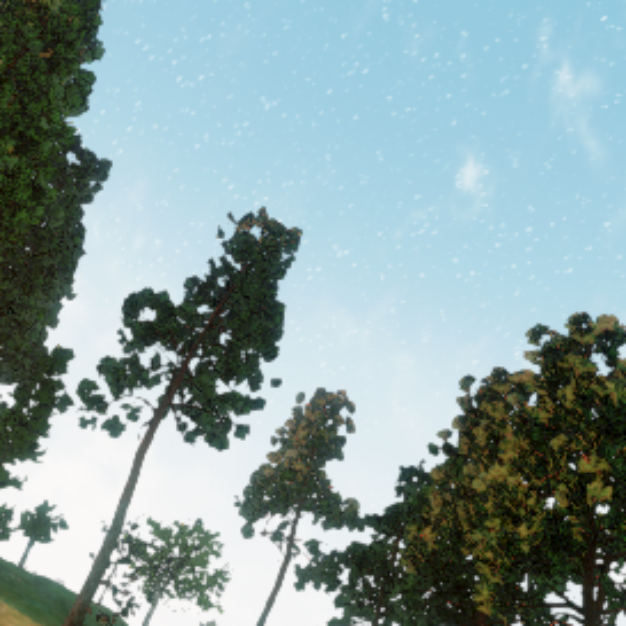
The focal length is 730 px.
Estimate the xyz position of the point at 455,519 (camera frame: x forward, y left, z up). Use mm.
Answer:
(47128, -8013, -12461)

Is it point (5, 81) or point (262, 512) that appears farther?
point (262, 512)

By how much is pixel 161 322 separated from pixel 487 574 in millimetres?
27009

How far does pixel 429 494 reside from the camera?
49.6 metres

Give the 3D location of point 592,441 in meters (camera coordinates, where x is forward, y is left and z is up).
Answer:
(37.67, -12.40, -5.96)

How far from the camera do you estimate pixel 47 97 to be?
50027 millimetres

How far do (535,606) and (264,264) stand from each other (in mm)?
32638

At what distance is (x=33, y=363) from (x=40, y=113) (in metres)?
23.2

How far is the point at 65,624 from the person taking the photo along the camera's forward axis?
42.7 metres

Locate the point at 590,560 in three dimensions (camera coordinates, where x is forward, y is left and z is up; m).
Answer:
(38.04, -12.45, -11.65)

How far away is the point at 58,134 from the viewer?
5496cm

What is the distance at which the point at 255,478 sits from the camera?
7193 cm

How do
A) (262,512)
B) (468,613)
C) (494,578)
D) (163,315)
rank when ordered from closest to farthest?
(494,578) → (468,613) → (163,315) → (262,512)

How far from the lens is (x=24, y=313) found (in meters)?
59.3

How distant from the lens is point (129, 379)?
50.5m

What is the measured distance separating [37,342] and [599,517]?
47236mm

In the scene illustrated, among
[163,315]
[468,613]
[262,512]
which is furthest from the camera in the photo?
[262,512]

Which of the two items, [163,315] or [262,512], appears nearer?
[163,315]

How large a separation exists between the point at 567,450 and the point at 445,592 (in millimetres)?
13835

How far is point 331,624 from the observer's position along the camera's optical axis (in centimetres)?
5081

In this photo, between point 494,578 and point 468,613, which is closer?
point 494,578

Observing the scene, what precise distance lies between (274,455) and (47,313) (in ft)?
86.3

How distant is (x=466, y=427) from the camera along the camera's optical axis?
53.3 metres
